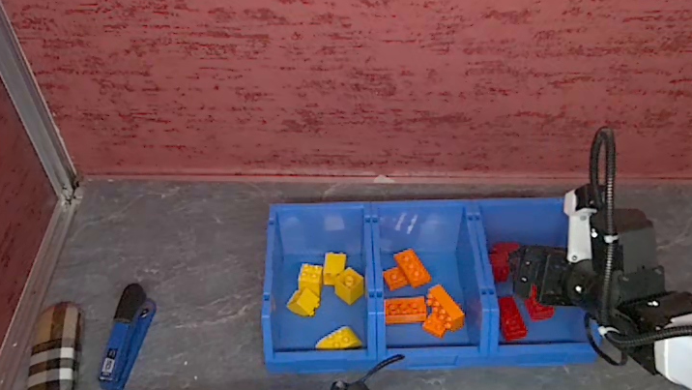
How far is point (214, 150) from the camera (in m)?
1.228
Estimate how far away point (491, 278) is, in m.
0.966
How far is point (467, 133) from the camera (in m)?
1.185
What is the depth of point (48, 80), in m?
1.119
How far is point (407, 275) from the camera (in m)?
1.088
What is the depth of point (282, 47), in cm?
105.9
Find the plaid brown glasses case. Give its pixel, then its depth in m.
(57, 333), 1.002 m
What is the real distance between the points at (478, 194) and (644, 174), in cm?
30.6
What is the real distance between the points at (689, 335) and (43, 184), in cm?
107.1
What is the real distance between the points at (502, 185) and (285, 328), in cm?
46.9
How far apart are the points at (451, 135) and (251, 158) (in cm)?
35.5
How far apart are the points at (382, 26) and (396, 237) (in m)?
0.335
